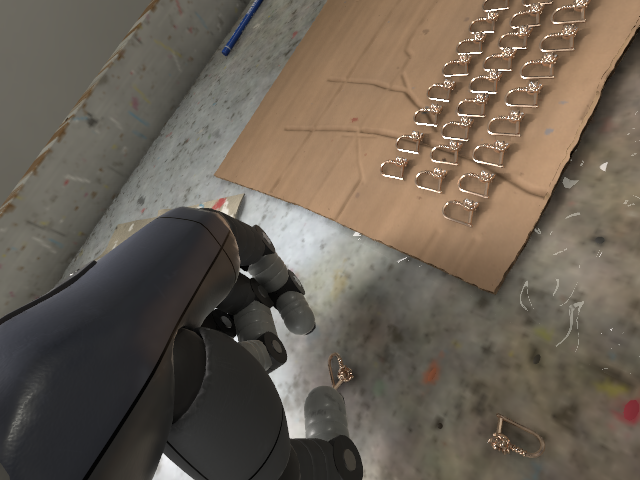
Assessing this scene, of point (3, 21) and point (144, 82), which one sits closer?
point (144, 82)

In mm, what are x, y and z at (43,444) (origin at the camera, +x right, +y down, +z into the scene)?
(-41, 31, 62)

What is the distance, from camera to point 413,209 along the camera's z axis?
0.663ft

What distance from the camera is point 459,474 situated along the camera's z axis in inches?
5.70

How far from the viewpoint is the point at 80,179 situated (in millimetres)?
392

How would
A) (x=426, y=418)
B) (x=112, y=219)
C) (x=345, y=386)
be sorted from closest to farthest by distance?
1. (x=426, y=418)
2. (x=345, y=386)
3. (x=112, y=219)

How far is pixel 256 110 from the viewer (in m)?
0.33

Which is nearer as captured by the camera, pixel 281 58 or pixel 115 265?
pixel 115 265

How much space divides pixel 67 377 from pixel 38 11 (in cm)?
59.2

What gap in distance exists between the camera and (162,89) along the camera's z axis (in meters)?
0.42

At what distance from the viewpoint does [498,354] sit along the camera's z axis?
0.509 ft

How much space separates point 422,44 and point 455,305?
16.9 centimetres

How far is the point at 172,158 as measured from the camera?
1.261ft

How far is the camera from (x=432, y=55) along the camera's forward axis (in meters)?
0.24

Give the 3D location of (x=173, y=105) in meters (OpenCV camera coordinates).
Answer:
(-0.152, -0.140, 0.431)

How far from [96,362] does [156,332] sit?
1.5 centimetres

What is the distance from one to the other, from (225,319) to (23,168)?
0.49 m

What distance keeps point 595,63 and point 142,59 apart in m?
0.38

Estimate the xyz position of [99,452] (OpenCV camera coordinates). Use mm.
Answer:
(-35, 34, 66)

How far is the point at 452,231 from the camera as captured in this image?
185 mm

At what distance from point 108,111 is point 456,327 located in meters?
0.37

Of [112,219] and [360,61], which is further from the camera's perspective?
[112,219]

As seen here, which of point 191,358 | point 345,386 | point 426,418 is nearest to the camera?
point 191,358
